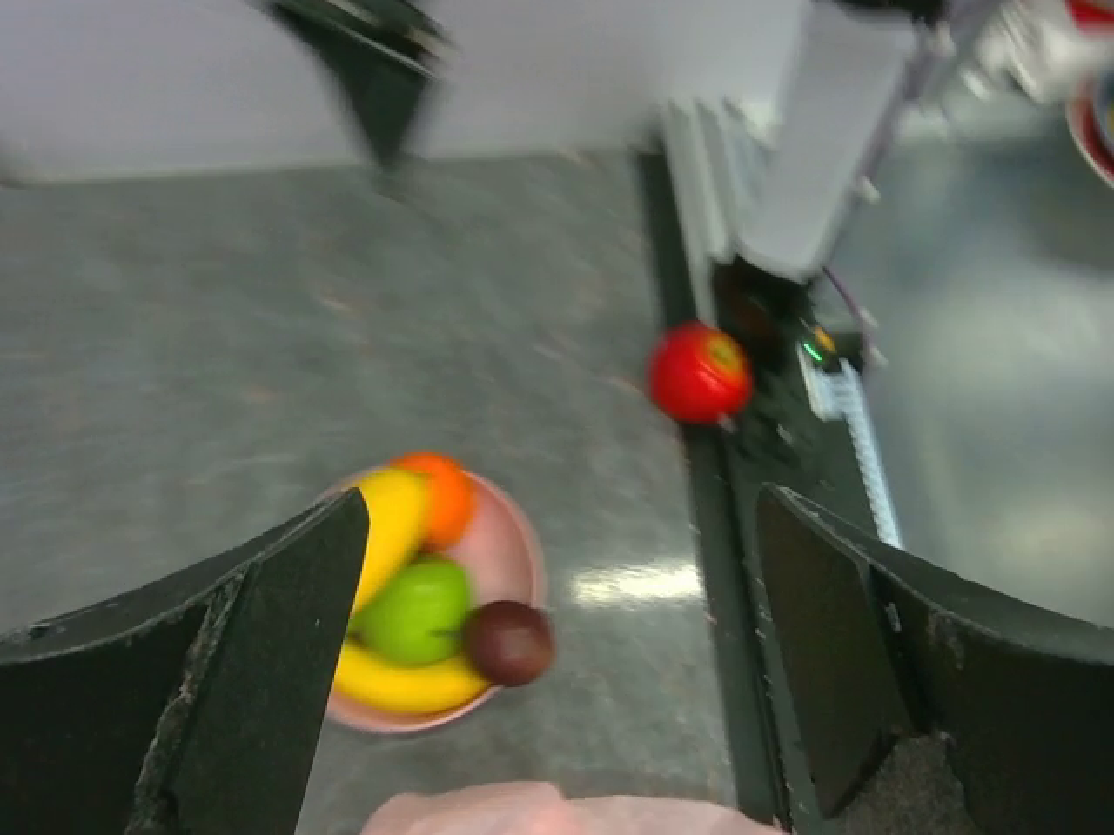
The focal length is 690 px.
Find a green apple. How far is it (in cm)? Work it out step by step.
Pixel: (411, 621)
Opposite edges: (384, 657), (464, 572)
Size in pixels = sqrt((464 - 384)^2 + (657 - 572)^2) = 117 px
Real size ≈ 7.5 cm
Distance = focal length * real size / size in pixels = 690 * 7.5 / 117 = 44.2 cm
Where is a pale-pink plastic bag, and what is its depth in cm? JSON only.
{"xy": [509, 808], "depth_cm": 41.7}
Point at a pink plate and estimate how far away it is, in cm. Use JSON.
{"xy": [496, 548], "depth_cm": 53.4}
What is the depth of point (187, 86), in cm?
64.7
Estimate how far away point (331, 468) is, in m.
0.572
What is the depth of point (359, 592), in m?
0.421
